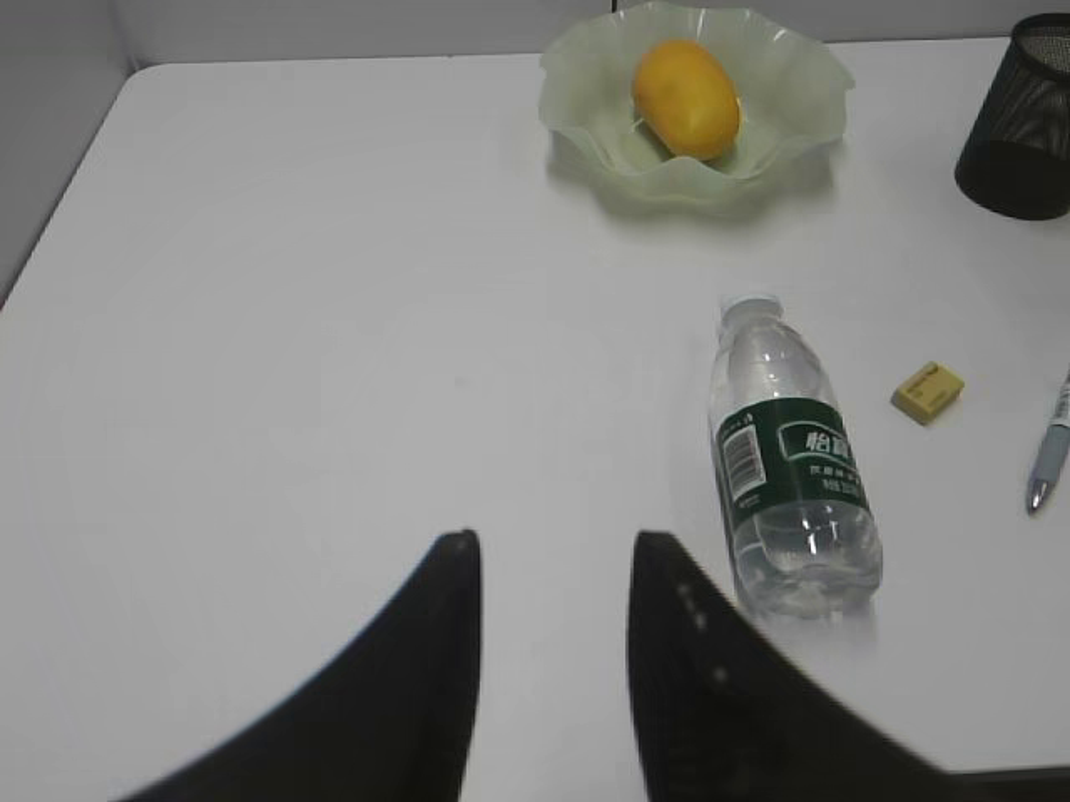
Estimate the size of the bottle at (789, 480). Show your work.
Real size ≈ 16.4 cm
Endpoints: (747, 296), (820, 615)
Size in pixels = √((820 - 747)² + (615 - 296)²) = 327 px
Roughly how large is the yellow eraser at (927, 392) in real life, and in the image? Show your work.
Real size ≈ 3.4 cm
Endpoints: (906, 414), (949, 371)
Size in pixels = √((949 - 906)² + (414 - 371)²) = 61 px
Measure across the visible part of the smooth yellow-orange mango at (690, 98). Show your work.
Real size ≈ 6.1 cm
Endpoints: (652, 130), (723, 71)
Size in pixels = √((723 - 652)² + (130 - 71)²) = 92 px
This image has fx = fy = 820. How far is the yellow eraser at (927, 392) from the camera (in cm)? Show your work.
Depth = focal length × real size / size in pixels = 820 × 3.4 / 61 = 45.7 cm
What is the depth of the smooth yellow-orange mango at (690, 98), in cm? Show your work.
Depth = focal length × real size / size in pixels = 820 × 6.1 / 92 = 54.4 cm
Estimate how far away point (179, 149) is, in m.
0.604
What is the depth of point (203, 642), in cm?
36.2
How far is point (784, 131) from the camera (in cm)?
59.8
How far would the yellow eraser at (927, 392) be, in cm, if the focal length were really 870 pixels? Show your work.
Depth = focal length × real size / size in pixels = 870 × 3.4 / 61 = 48.5 cm
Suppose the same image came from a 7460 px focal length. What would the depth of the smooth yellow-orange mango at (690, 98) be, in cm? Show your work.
Depth = focal length × real size / size in pixels = 7460 × 6.1 / 92 = 494.6 cm
